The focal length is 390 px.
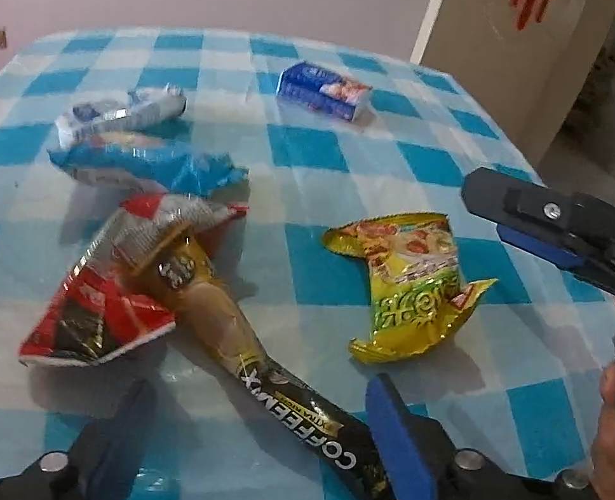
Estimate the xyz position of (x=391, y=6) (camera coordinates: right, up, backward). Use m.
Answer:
(0.348, 0.941, -1.273)

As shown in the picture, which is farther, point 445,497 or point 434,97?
point 434,97

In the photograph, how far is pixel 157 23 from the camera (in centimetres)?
120.4

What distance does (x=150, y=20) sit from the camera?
118.8 centimetres

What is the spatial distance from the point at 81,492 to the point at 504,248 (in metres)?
0.29

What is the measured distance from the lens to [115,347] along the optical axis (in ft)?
0.40

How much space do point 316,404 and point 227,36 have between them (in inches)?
17.89

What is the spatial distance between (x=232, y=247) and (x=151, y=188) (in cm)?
5.3

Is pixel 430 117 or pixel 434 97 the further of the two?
pixel 434 97

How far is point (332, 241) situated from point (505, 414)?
0.455ft

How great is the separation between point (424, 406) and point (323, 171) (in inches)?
6.75

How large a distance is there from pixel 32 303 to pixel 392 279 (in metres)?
0.18

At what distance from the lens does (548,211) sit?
117 millimetres

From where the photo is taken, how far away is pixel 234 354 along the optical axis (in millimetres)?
146

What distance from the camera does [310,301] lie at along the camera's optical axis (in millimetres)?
196

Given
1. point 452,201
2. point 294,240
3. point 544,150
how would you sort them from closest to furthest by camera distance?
point 294,240 → point 452,201 → point 544,150

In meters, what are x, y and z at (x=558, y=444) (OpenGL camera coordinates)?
(0.151, -0.106, -0.171)

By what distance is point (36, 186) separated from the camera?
0.666ft

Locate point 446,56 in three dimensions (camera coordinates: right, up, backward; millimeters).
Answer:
(454, 616, -1082)

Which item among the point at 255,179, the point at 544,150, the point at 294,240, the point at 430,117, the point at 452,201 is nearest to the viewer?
the point at 294,240

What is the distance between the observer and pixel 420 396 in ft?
0.57

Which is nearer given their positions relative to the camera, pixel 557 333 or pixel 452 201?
pixel 557 333

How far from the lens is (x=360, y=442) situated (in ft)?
0.45
